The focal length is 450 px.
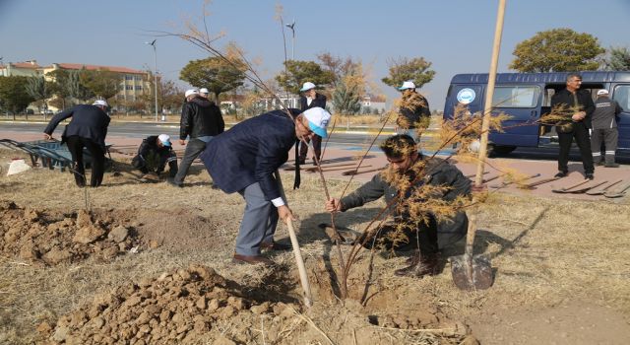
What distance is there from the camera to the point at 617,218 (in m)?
5.02

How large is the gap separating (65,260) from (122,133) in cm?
1814

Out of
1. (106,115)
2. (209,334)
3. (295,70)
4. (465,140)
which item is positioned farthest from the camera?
(295,70)

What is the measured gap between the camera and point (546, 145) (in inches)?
408

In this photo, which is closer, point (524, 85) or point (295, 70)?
point (524, 85)

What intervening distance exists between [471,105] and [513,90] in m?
0.99

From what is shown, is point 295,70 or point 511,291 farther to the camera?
point 295,70

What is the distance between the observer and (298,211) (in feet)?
17.7

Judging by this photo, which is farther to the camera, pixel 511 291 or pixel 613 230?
pixel 613 230

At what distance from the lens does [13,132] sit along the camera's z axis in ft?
65.6

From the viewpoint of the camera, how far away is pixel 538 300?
3.09m

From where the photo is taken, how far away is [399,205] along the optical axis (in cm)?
276

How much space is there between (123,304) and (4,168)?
7708 millimetres

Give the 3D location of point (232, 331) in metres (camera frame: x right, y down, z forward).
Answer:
(-0.43, 0.83, 2.32)

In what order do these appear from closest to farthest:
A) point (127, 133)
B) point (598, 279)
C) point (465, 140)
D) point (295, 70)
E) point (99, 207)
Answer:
point (465, 140), point (598, 279), point (99, 207), point (127, 133), point (295, 70)

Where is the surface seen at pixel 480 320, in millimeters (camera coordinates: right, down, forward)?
(1079, 964, 2896)

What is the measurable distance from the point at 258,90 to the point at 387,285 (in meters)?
1.76

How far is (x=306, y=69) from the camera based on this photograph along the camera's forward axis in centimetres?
3262

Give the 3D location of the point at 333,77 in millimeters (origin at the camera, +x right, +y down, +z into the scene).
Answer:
(1270, -6627, 31062)

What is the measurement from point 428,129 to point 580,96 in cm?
545

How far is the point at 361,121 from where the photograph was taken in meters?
3.21

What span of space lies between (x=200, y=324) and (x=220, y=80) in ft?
6.04

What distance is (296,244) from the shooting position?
285 centimetres
